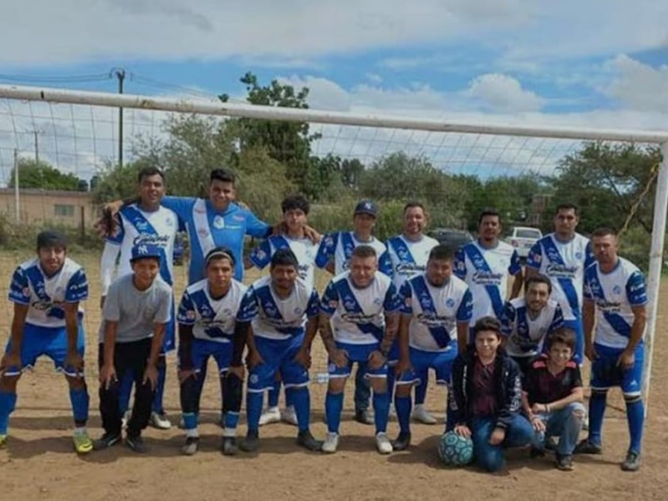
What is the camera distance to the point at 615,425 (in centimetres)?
651

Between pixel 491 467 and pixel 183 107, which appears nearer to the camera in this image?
pixel 491 467

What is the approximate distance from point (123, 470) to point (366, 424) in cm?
212

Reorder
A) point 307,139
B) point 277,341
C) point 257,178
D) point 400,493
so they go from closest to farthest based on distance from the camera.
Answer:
point 400,493, point 277,341, point 307,139, point 257,178

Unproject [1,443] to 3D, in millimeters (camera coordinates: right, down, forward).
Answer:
(-2409, 1399, 5362)

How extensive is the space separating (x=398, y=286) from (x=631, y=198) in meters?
3.73

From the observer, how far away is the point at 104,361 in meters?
5.25

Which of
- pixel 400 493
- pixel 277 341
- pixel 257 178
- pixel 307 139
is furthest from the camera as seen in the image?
pixel 257 178

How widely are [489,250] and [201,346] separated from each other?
2.47 m

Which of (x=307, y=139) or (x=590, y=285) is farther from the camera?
(x=307, y=139)

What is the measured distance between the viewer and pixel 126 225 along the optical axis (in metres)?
5.68

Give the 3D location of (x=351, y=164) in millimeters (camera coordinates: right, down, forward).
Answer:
(187, -938, 8118)

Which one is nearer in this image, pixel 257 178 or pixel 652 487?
pixel 652 487

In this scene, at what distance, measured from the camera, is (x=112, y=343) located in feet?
17.3

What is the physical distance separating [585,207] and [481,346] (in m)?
4.27

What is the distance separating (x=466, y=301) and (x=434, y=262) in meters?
0.40

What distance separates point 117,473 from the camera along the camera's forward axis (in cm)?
494

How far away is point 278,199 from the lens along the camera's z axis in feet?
28.7

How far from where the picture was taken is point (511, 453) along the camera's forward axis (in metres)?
5.61

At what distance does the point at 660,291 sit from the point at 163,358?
18496 millimetres

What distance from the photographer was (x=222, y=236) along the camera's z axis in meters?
5.87

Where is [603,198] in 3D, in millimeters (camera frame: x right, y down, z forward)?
(3234, -627, 8932)

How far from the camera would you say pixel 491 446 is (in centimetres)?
519
